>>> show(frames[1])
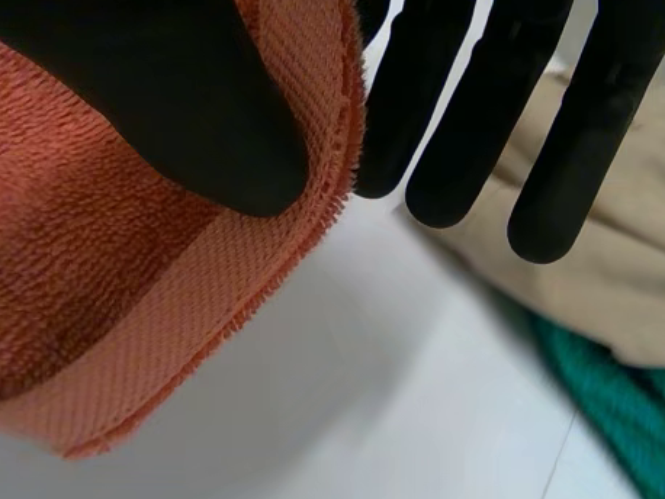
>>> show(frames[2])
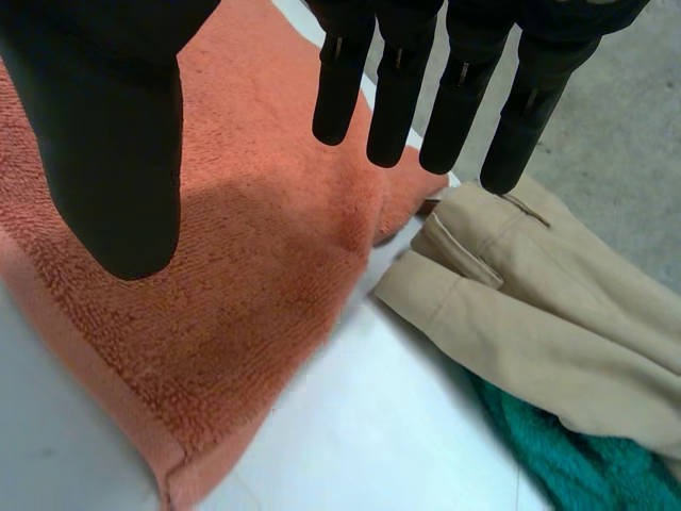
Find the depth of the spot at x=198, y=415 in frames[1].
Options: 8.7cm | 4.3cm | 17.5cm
17.5cm
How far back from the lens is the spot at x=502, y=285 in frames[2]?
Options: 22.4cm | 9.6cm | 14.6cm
22.4cm
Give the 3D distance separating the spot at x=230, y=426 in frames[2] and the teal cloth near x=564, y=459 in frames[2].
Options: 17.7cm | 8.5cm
17.7cm
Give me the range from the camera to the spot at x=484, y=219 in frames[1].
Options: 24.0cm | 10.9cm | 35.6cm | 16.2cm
24.0cm
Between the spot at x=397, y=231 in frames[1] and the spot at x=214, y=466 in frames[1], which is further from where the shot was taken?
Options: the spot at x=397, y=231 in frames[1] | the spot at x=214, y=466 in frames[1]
the spot at x=397, y=231 in frames[1]
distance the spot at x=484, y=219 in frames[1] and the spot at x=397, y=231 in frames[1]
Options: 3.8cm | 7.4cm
3.8cm
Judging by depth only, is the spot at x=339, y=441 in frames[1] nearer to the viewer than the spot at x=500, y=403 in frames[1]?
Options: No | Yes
Yes
